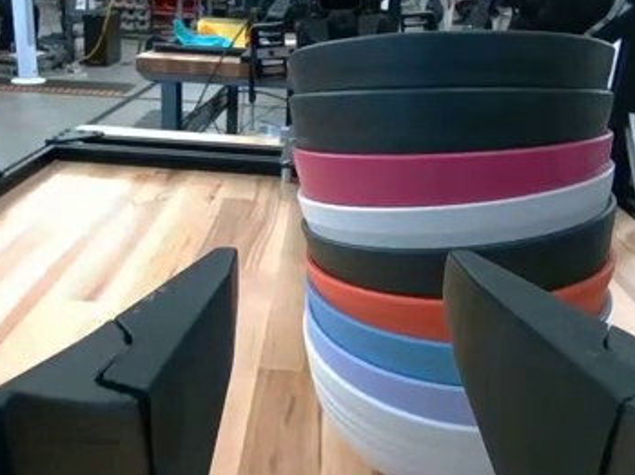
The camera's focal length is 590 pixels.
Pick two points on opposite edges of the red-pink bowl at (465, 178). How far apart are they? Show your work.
True size ≈ 12.4 cm
Opposite edges: (299, 181), (605, 165)
Apparent size = √((605 - 299)² + (181 - 165)²) = 306 px
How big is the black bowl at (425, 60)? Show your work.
True size ≈ 13.1 cm
Opposite edges: (289, 62), (612, 60)
Apparent size = √((612 - 289)² + (62 - 60)²) = 323 px
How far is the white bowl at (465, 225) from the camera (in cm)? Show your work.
True size ≈ 11.8 cm
Opposite edges: (311, 225), (606, 199)
Apparent size = √((606 - 311)² + (225 - 199)²) = 296 px
Depth = focal length · true size / apparent size = 590 · 11.8 / 296 = 23.5 cm
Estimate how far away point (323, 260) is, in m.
0.258
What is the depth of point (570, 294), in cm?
22.4
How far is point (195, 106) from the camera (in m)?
2.243
